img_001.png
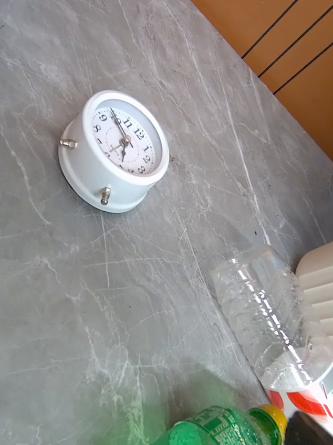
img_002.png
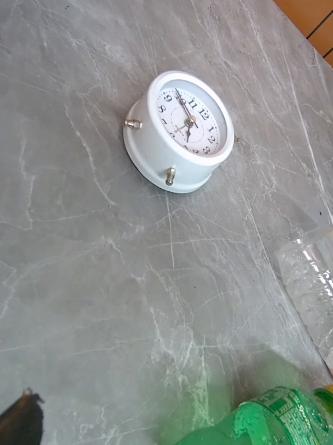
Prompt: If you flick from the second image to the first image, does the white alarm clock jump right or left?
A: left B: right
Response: A: left

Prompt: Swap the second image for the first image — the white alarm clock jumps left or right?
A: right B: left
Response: B: left

